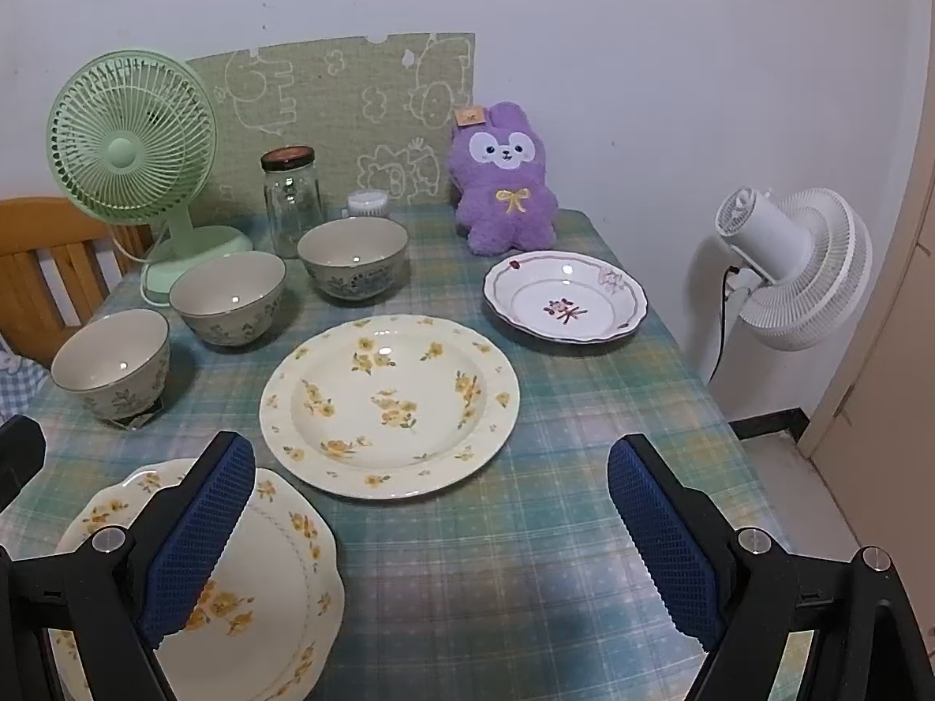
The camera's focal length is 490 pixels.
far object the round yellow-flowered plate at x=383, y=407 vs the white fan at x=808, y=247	the white fan
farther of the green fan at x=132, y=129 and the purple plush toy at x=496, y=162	the purple plush toy
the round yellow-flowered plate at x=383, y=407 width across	20.3 cm
